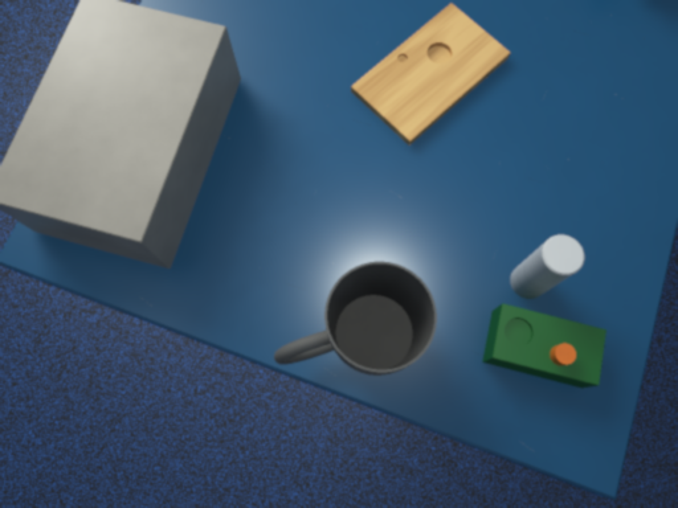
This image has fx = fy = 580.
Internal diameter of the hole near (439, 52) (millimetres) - 23 mm
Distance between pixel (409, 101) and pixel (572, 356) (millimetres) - 258 mm
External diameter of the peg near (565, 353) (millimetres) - 15 mm
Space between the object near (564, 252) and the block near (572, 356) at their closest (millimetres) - 17 mm
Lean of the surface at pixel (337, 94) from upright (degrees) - 90 deg
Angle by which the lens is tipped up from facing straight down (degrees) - 16 deg
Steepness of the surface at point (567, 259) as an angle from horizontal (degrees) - 0 deg
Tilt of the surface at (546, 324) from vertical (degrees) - 90 deg
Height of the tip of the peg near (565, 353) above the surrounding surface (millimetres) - 11 mm
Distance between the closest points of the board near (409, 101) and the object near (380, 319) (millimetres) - 137 mm
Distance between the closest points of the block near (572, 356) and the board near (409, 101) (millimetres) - 163 mm
